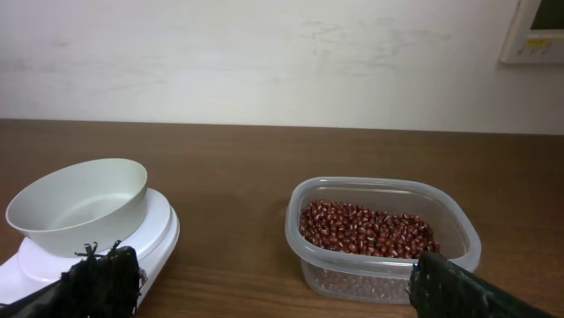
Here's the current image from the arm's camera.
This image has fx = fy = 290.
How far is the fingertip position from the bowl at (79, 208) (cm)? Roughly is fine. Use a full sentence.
The straight-line distance between the gripper tips and the bowl at (79, 208) is 33 cm.
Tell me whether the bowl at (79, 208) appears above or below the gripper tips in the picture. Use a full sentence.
In the picture, the bowl at (79, 208) is above the gripper tips.
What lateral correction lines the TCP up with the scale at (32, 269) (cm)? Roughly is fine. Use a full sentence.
Seen from the wrist camera, the scale at (32, 269) is offset from the fingertips by 23 cm left.
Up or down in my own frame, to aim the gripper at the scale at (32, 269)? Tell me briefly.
Move the gripper down.
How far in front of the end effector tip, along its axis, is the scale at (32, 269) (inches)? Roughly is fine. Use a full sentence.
The approach depth from the fingertips to the scale at (32, 269) is about 5 in.
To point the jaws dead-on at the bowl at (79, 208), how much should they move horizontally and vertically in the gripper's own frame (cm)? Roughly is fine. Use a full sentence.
It's 23 cm left and 12 cm down in the gripper's frame.
